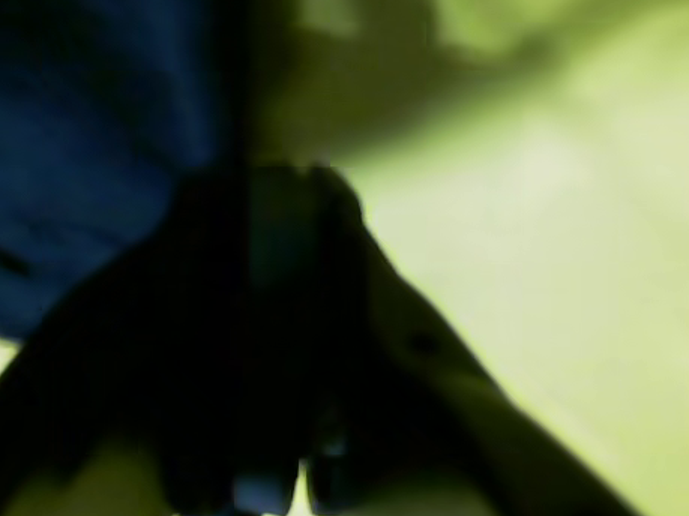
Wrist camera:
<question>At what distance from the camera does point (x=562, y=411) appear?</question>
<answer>22.5 cm</answer>
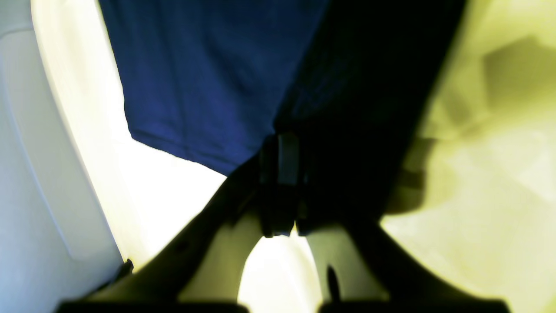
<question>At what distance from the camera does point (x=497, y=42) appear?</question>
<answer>11.0 cm</answer>
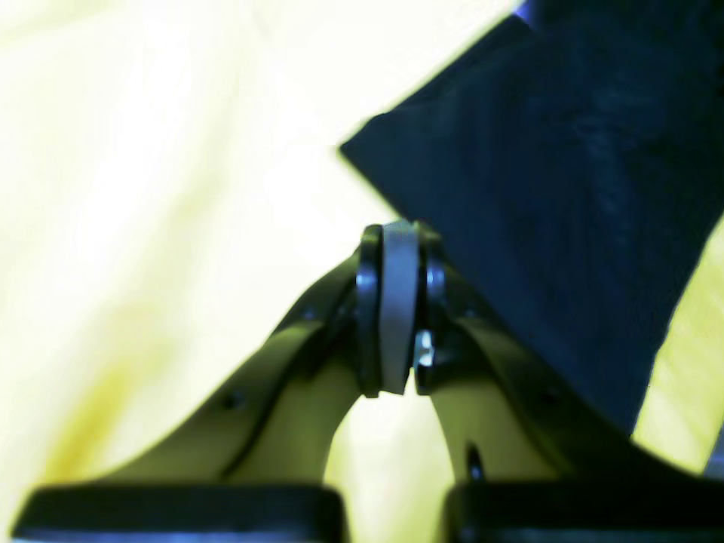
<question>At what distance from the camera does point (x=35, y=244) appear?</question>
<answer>16.9 cm</answer>
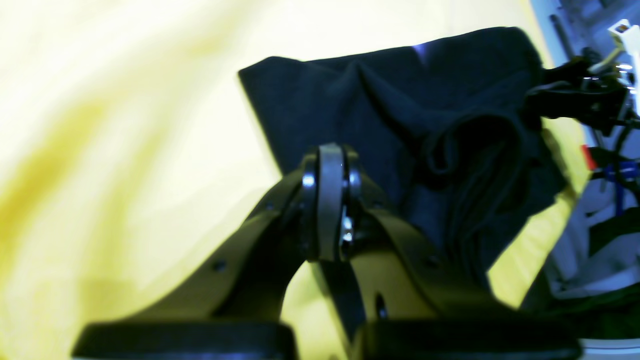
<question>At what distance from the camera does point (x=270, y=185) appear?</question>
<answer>16.1 cm</answer>
